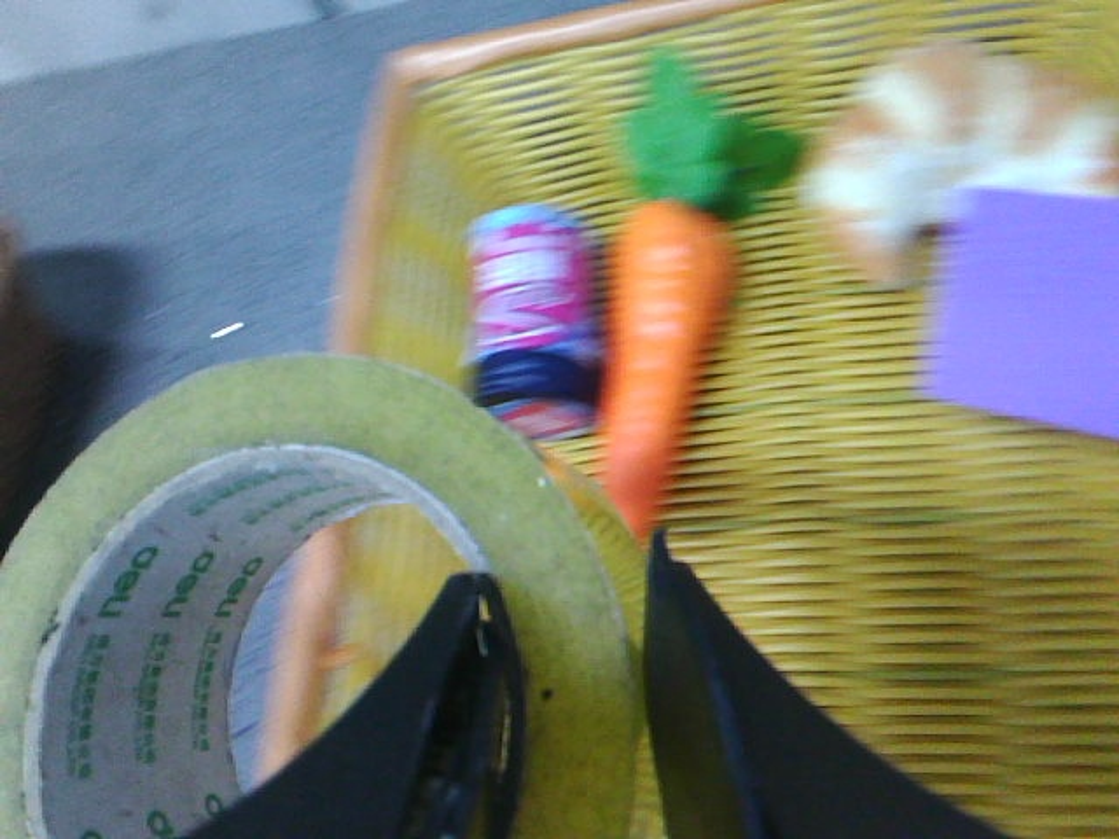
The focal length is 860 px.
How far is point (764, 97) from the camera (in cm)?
32.8
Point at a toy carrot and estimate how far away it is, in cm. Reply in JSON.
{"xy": [705, 161], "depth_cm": 30.8}
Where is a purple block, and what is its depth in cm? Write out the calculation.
Position in the image: (1023, 345)
Edges: (1021, 417), (1038, 194)
Size in pixels = sqrt((1038 - 1021)**2 + (417 - 194)**2) = 224 px
Real size ~ 5.9 cm
Depth = focal length * real size / size in pixels = 860 * 5.9 / 224 = 22.7 cm
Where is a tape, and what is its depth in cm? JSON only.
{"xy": [133, 575], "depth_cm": 12.3}
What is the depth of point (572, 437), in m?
0.320
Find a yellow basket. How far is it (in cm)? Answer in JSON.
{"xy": [911, 549], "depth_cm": 27.7}
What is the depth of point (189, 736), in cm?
14.5
